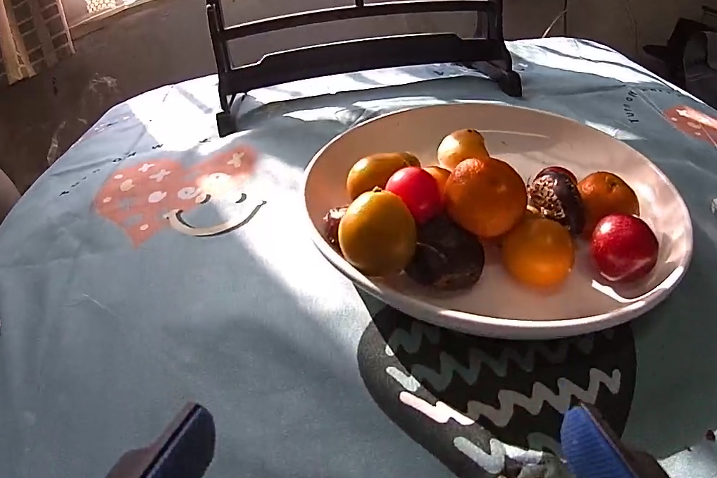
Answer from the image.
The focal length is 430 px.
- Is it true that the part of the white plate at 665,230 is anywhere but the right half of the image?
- no
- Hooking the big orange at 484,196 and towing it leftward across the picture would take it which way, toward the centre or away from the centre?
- toward the centre
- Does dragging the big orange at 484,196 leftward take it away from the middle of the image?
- no
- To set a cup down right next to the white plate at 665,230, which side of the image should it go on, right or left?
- right
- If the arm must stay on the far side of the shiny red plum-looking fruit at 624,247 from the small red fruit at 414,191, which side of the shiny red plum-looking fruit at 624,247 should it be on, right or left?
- right
